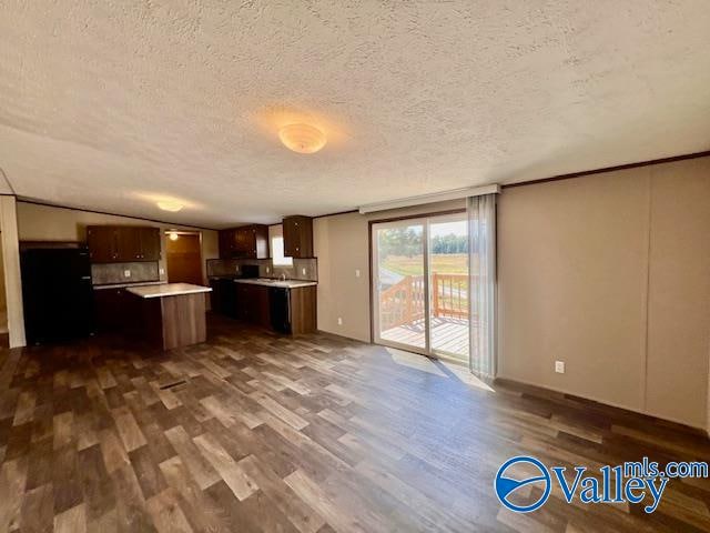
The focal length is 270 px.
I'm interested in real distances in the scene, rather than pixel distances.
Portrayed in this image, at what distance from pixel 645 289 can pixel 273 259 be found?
599 cm

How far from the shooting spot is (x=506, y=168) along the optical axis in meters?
2.48

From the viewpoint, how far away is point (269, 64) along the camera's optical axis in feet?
4.18

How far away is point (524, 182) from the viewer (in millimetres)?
2861

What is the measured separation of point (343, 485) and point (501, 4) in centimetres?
244

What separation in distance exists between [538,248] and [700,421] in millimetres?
1754

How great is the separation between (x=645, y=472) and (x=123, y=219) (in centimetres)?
847

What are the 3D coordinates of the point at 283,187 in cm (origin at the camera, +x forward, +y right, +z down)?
(330, -86, -96)

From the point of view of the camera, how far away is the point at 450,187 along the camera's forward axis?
3109 mm

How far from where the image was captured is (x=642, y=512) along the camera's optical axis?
4.93 feet

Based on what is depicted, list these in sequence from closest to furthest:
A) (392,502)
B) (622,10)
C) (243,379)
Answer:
(622,10) → (392,502) → (243,379)

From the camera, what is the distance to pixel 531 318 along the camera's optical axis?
9.48ft

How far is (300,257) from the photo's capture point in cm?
521

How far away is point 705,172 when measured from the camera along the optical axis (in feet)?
6.82

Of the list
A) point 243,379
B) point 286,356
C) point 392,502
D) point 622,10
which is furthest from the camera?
point 286,356

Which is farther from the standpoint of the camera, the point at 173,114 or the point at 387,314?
the point at 387,314

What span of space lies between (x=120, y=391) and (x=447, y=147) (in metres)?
3.99

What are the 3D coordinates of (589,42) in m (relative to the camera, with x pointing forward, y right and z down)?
(1.06, 0.91, -0.87)

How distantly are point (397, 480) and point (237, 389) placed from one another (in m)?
1.96

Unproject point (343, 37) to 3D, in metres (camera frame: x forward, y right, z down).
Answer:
(1.10, -0.05, -0.92)

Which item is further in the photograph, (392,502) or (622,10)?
(392,502)

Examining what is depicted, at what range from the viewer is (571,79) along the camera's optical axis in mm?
1271

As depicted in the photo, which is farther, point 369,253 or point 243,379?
point 369,253
